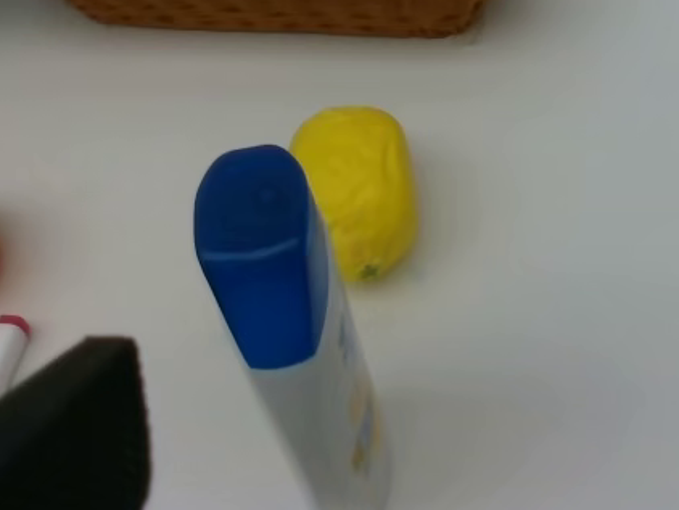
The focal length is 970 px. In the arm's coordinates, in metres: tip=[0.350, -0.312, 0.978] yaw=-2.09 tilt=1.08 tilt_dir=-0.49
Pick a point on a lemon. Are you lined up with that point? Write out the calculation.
Lemon: pixel (358, 190)
Where the gripper would land if lowered vertically: below the picture
Offset right in the picture ≈ -0.068 m
Offset up in the picture ≈ 0.193 m
Picture right, in the arm's axes = (cos(yaw), sin(yaw)) = (cos(-2.09), sin(-2.09)) = (-0.496, -0.868)
Picture up, in the arm's axes = (-sin(yaw), cos(yaw)) = (0.868, -0.496)
Move = offset right × picture right + offset up × picture up = -0.068 × (-0.496, -0.868) + 0.193 × (0.868, -0.496) = (0.201, -0.037) m
Goal = tip + move = (0.350, -0.312) + (0.201, -0.037) = (0.551, -0.349) m
Length of the move = √(0.201² + (-0.037)²) = 0.204 m
Lined up (within 0.02 m)? 0.204 ≥ 0.02, so no
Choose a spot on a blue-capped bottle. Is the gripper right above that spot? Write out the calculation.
Blue-capped bottle: pixel (292, 322)
Where the gripper would land if lowered vertically: below the picture
Offset right in the picture ≈ -0.062 m
Offset up in the picture ≈ 0.076 m
Picture right, in the arm's axes = (cos(yaw), sin(yaw)) = (cos(-2.09), sin(-2.09)) = (-0.496, -0.868)
Picture up, in the arm's axes = (-sin(yaw), cos(yaw)) = (0.868, -0.496)
Move = offset right × picture right + offset up × picture up = -0.062 × (-0.496, -0.868) + 0.076 × (0.868, -0.496) = (0.097, 0.016) m
Goal = tip + move = (0.350, -0.312) + (0.097, 0.016) = (0.447, -0.296) m
Length of the move = √(0.097² + 0.016²) = 0.098 m
Lined up (within 0.02 m)? 0.098 ≥ 0.02, so no
